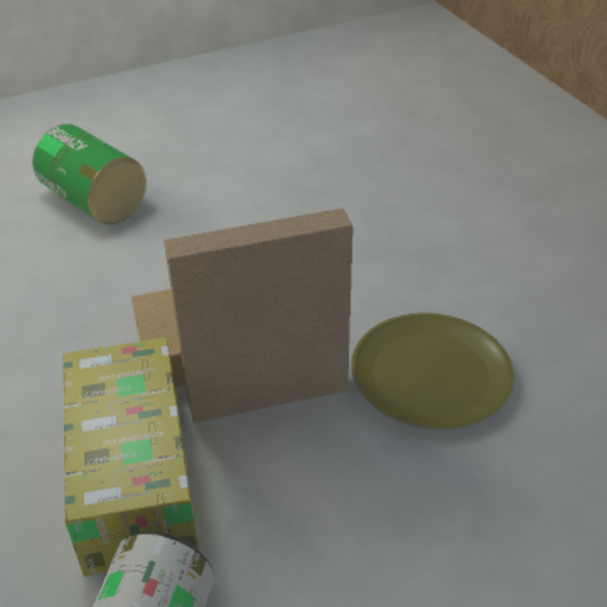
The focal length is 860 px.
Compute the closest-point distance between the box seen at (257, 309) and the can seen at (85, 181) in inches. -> 10 inches
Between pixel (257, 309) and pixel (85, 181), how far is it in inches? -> 12 inches
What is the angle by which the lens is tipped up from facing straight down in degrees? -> 48°
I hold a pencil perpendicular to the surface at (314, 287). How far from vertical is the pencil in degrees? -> 90°
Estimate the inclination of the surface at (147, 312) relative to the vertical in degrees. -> 90°
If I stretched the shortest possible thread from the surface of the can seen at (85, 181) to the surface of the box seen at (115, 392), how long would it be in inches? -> 9 inches
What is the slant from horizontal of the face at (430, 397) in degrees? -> 0°
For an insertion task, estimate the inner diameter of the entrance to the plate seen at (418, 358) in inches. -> 5 inches
